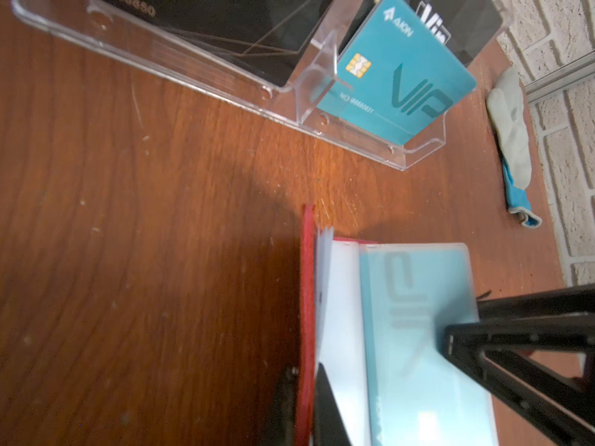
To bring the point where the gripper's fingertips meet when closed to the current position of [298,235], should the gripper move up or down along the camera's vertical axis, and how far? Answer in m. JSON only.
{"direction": "up", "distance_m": 0.048}

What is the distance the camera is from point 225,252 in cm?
9.7

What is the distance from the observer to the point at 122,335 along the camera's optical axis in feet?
0.244

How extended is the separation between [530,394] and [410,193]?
0.415 feet

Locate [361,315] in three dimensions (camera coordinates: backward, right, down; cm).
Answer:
(-11.9, 3.1, 4.2)

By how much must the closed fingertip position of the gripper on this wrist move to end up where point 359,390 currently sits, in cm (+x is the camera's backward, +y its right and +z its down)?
(-1.6, 2.7, 1.6)

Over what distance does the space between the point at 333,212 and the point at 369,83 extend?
6.6 centimetres

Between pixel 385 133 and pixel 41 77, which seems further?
pixel 385 133

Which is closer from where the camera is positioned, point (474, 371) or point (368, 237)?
point (474, 371)

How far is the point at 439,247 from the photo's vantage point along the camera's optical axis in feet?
0.411

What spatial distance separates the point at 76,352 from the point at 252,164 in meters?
0.083

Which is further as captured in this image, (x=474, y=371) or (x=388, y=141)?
(x=388, y=141)

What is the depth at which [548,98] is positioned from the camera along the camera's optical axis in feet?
1.874

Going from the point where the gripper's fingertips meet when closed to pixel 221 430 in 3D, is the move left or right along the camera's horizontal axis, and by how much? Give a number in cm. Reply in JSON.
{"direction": "left", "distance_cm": 2.7}

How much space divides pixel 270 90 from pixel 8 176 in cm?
9.8

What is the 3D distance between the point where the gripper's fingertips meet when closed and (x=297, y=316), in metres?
0.023

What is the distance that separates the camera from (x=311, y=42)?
0.116 meters

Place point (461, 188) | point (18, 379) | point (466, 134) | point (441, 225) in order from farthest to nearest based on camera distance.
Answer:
point (466, 134)
point (461, 188)
point (441, 225)
point (18, 379)

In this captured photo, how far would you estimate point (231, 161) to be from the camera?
4.20 inches

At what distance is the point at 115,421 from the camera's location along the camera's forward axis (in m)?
0.069

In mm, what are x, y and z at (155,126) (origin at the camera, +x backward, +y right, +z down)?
(-92, -51, -32)

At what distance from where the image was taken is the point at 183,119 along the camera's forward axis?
0.324 feet

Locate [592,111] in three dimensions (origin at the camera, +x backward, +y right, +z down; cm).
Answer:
(-50.8, 60.9, -21.5)

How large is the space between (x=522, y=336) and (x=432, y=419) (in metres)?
0.050

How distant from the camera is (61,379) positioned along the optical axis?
0.065 meters

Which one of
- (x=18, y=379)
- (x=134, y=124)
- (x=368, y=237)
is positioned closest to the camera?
(x=18, y=379)
